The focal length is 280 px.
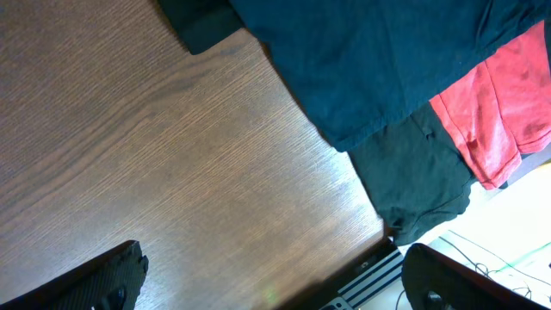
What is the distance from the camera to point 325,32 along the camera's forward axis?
24.7 cm

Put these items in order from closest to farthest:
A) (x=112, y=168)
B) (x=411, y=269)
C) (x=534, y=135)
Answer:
1. (x=411, y=269)
2. (x=112, y=168)
3. (x=534, y=135)

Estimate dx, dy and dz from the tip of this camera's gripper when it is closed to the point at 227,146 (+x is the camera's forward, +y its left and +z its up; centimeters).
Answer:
(19.0, 4.6, 4.2)

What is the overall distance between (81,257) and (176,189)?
0.418ft

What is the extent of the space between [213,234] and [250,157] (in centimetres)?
10.3

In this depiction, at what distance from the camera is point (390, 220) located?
37.1 cm

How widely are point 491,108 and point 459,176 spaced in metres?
0.089

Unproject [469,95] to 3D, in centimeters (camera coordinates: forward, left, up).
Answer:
(30.7, -21.8, 6.5)

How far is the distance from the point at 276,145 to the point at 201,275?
18.6 cm

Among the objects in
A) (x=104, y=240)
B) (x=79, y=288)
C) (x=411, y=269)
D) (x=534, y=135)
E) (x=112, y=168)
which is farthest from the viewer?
(x=534, y=135)

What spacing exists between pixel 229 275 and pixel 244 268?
2.1cm

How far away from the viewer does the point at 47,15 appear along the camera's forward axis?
0.213m

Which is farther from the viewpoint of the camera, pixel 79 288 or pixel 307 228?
pixel 307 228

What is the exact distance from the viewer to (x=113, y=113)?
0.249m

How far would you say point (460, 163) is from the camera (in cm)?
34.3

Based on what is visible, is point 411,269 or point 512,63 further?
point 512,63

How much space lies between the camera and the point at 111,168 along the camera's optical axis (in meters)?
0.267

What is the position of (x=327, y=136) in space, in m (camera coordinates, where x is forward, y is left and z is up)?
(0.297, -0.058, 0.019)

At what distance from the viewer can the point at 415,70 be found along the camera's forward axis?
27.0cm

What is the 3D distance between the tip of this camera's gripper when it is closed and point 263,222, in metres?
0.241

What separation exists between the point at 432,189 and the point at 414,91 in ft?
0.458

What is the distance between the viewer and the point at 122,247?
0.277ft

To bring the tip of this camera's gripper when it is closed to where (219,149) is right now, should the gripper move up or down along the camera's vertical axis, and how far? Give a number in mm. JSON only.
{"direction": "up", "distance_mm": 40}

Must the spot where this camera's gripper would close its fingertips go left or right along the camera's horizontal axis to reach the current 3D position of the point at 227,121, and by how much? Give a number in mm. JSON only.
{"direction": "left", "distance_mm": 44}

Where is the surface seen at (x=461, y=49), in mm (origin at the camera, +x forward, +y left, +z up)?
(270, -183, 102)

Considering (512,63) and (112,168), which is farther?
(512,63)

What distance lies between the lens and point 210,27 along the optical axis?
8.94 inches
